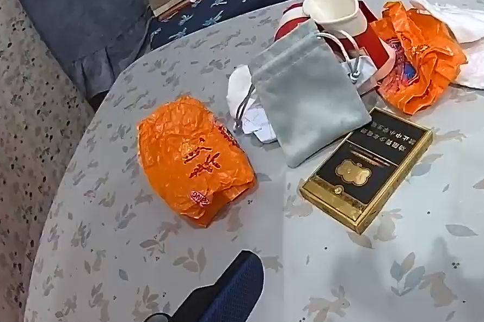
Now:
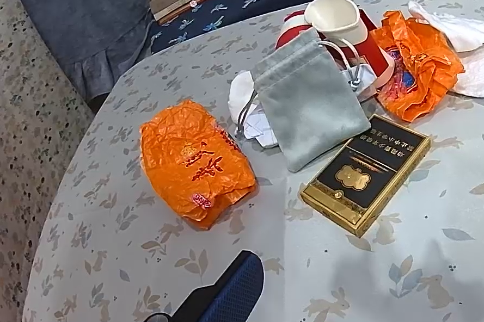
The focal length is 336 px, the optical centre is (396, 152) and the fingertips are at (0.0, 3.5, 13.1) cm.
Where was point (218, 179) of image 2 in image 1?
[215, 176]
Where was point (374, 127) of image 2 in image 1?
[375, 120]
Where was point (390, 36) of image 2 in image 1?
[391, 28]
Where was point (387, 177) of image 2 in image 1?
[389, 172]
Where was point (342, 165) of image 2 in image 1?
[342, 159]
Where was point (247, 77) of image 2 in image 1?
[245, 71]
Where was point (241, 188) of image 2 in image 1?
[239, 185]
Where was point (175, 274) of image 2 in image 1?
[173, 273]
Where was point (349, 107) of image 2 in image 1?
[348, 100]
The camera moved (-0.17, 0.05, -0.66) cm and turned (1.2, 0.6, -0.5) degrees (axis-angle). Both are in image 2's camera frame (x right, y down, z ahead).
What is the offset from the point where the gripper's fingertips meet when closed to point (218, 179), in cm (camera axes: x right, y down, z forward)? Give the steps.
Match in image 1: (215, 176)
Lens distortion: too large to triangulate
Depth ≈ 23.3 cm
Right of the camera ≈ -13.9 cm
Down from the camera ≈ 2.2 cm
From the fingertips = (right, down, depth) - fingertips = (-13.9, 2.2, 23.3) - (0.0, 3.5, 13.1) = (-13.9, -1.3, 10.2) cm
Between the fingers? no
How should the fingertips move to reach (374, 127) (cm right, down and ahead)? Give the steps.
Match in image 1: (375, 120)
Lens distortion: small
Without the rotation = (375, 120) rotated by (-1.2, -0.6, 0.5) degrees = (372, 127)
Parallax in x = 372 - 374 = -2 px, too small to triangulate
Depth ≈ 26.6 cm
Right of the camera = (x - centre x) · depth / focal length = (374 - 396) · 26.6 / 336 = -1.7 cm
Down from the camera = (y - centre y) · depth / focal length = (127 - 152) · 26.6 / 336 = -2.0 cm
From the fingertips = (right, down, depth) - fingertips = (-1.7, -2.0, 26.6) - (0.0, 3.5, 13.1) = (-1.7, -5.5, 13.5) cm
Between the fingers? no
